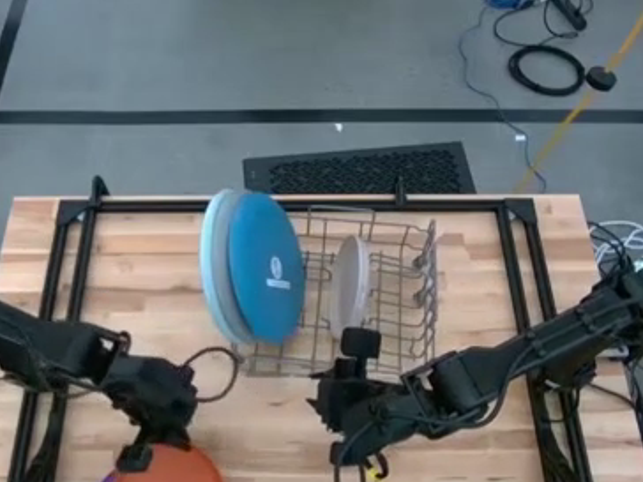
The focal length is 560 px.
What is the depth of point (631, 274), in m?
0.685
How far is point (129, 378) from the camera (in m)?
0.723
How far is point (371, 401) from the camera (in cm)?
62.0
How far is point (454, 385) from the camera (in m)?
0.627
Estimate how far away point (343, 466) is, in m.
0.730
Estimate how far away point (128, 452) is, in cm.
78.8
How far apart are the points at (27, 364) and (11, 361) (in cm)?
2.4
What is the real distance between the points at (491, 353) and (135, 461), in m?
0.487
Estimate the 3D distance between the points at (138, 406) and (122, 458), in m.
0.074
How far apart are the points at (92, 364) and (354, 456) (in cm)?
36.5
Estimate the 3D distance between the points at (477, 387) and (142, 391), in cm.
40.3
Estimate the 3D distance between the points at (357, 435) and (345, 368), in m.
0.137
